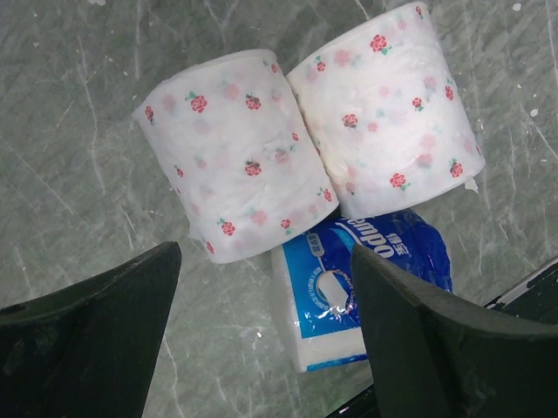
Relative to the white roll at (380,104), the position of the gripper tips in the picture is lower.
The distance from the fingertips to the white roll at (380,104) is 0.118 m.
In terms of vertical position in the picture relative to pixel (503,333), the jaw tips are further up.
